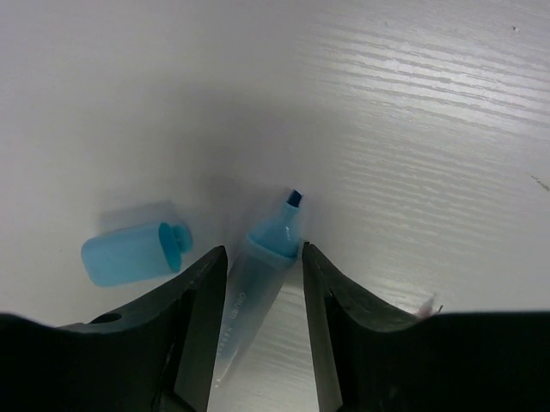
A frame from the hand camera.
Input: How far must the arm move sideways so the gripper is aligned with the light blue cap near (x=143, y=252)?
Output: left 5.1 centimeters
